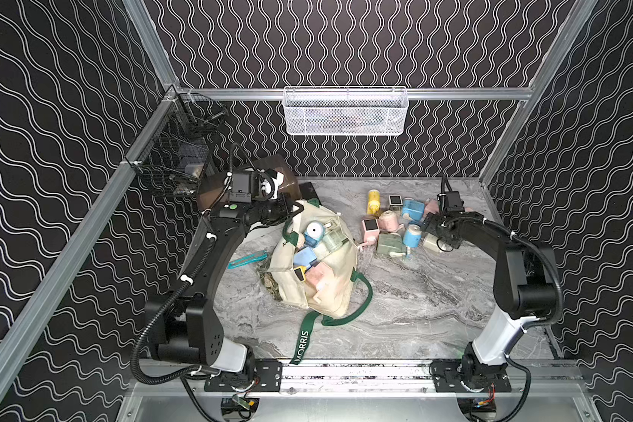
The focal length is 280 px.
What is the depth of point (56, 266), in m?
0.536
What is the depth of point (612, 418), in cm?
67.5
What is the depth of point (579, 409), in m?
0.720
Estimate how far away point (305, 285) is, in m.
0.896
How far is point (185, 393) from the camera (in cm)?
70.2
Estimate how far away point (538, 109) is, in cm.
94.5
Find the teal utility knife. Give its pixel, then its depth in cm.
(263, 254), 98.1 cm
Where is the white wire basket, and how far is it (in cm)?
(386, 114), 88.3 cm
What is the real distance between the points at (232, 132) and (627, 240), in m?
1.214
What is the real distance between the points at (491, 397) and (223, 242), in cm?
77.5
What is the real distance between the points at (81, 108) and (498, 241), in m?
0.916
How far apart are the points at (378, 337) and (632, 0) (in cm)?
103.2
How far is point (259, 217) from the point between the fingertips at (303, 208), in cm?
16.3
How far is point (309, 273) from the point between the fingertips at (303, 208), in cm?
22.4
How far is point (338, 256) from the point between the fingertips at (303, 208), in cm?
26.6
